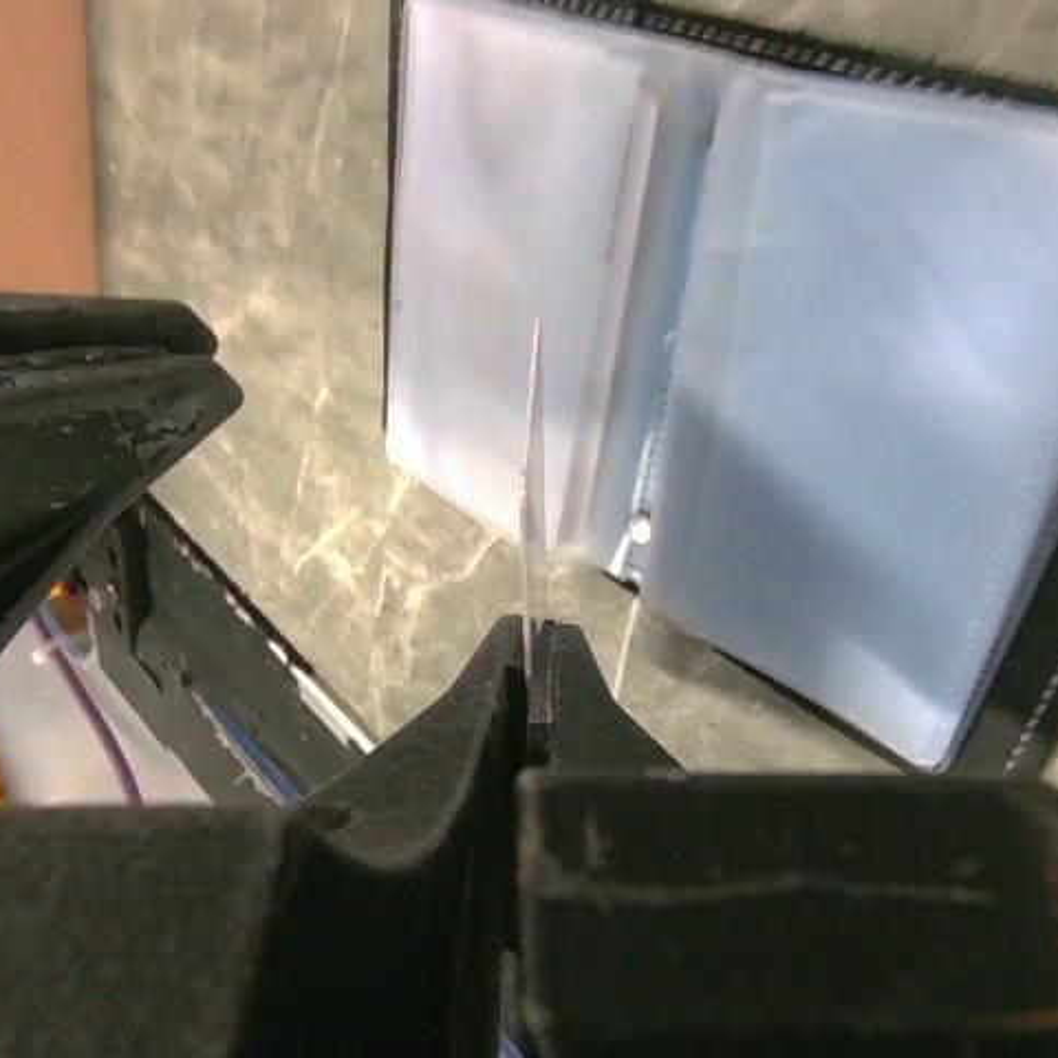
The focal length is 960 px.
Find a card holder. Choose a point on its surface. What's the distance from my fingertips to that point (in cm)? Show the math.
Where the fingertips would meet: at (542, 645), depth ~ 14.9 cm
Card holder: at (825, 263), depth ~ 13.6 cm
Forward = object depth - fingertip depth = 13.6 - 14.9 = -1.3 cm
Right of the fingertips ~ 4.1 cm
Down from the fingertips ~ -5.6 cm
Distance = sqrt(forward**2 + right**2 + down**2) = sqrt((-1.3)**2 + 4.1**2 + (-5.6)**2) = 7.1 cm
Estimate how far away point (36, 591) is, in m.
0.14
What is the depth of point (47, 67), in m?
0.28
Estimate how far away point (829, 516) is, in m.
0.15
